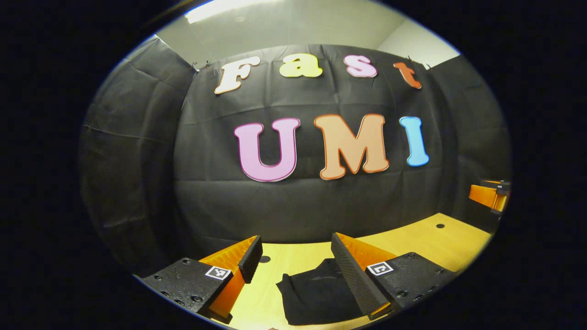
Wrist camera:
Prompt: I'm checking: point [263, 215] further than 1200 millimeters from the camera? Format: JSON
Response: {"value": false}

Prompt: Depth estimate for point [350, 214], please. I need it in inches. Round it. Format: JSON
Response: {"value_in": 22}

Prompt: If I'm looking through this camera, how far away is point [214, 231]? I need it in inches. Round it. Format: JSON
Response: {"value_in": 24}

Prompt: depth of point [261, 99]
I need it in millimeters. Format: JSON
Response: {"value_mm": 626}

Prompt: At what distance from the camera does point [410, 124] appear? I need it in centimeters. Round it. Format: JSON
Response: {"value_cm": 53}

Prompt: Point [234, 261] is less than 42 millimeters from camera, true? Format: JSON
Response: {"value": false}

